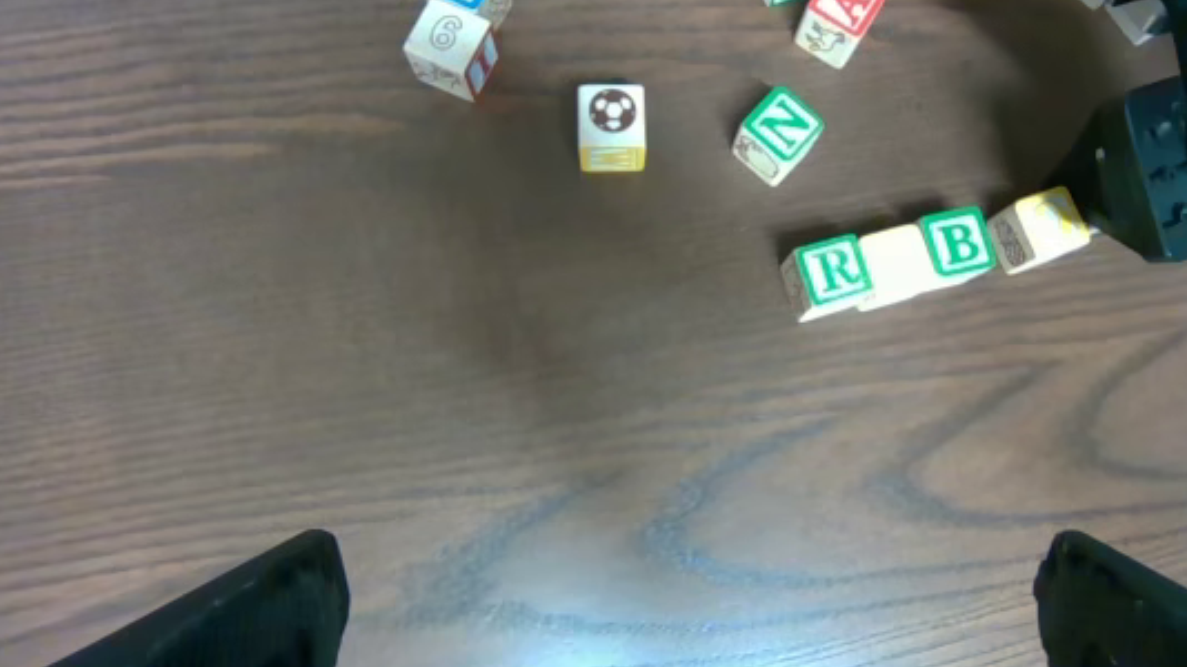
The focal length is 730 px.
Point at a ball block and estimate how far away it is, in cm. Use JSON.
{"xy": [1039, 230], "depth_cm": 33.3}
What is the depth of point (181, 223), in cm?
32.7
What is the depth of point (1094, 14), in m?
0.40
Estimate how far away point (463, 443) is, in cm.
32.0
